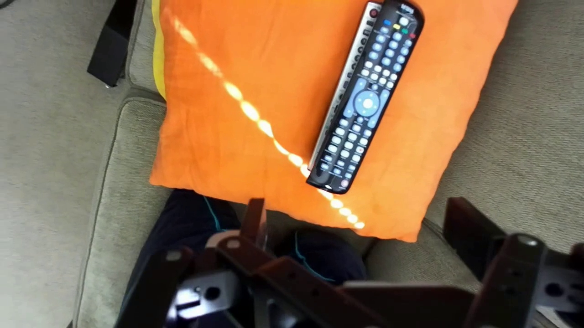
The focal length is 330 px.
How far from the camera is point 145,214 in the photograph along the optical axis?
643 mm

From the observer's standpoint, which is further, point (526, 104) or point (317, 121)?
point (526, 104)

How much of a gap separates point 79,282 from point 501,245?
0.83m

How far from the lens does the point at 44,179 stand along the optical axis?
110.7 cm

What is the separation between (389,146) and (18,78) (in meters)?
1.14

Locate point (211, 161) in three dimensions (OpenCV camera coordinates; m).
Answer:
(-0.103, -0.006, 0.415)

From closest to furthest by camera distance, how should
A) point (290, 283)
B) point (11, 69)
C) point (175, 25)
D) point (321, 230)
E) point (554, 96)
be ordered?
1. point (290, 283)
2. point (175, 25)
3. point (554, 96)
4. point (321, 230)
5. point (11, 69)

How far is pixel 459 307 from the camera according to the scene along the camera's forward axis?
3.43 inches

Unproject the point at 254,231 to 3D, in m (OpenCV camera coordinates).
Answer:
(-0.015, 0.025, 0.126)

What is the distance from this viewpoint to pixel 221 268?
0.365ft

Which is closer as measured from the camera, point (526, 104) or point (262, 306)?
point (262, 306)

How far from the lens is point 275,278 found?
9.0 centimetres

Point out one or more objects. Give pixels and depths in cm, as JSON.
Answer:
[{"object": "silver-edged remote", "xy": [347, 93], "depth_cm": 33.4}]

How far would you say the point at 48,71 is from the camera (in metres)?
0.99

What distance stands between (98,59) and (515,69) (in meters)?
0.91

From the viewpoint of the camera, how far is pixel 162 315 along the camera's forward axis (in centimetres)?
8.4

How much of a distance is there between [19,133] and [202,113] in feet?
3.31

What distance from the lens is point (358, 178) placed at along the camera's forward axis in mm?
405
